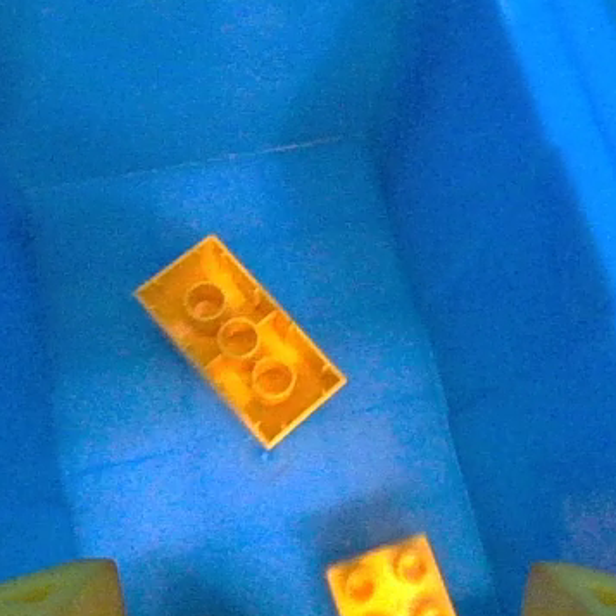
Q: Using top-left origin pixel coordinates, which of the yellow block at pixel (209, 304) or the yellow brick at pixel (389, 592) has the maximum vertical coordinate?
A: The yellow brick.
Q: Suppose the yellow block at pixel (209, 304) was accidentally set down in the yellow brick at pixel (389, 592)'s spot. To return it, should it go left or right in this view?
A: Left.
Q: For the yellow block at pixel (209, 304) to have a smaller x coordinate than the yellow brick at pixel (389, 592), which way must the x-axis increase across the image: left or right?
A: Right.
